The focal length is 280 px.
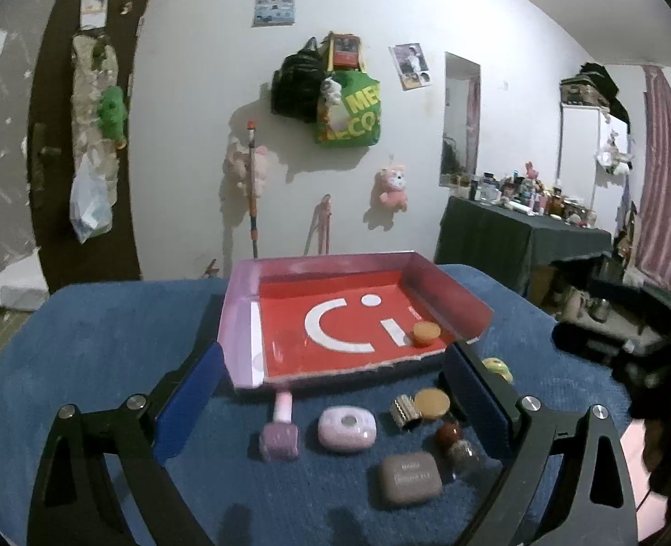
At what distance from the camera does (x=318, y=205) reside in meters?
1.457

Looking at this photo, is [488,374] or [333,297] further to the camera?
[333,297]

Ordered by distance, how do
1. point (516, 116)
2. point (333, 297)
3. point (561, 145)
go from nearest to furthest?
point (333, 297) < point (516, 116) < point (561, 145)

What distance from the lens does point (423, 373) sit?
0.309m

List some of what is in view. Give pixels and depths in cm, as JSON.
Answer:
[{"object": "small dark-red-capped bottle", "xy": [455, 443], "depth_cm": 19.6}, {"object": "shallow tray", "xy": [243, 310], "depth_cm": 41.7}, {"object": "round tan lid", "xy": [432, 402], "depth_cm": 25.1}, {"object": "brown rounded case", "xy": [409, 478], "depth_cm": 17.3}, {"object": "blue-covered desk", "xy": [105, 338], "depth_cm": 30.4}, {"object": "ribbed silver cap", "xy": [405, 410], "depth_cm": 23.6}]

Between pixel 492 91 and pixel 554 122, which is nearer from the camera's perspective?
pixel 492 91

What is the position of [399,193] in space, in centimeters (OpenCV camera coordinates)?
(34.1, -42.1, 143.9)

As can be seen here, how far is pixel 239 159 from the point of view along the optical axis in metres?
1.207

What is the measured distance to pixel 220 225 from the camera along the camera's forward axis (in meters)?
1.370

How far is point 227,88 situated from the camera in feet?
3.591

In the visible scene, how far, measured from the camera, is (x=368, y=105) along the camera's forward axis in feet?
3.753

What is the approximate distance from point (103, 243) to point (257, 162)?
0.807 meters

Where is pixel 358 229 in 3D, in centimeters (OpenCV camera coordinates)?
(12.9, -24.4, 156.5)

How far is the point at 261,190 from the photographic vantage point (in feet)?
4.130

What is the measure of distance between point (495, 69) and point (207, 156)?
6.295 feet

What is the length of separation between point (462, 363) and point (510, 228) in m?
1.333

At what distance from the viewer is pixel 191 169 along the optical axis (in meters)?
1.214

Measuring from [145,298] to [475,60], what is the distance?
2072 millimetres
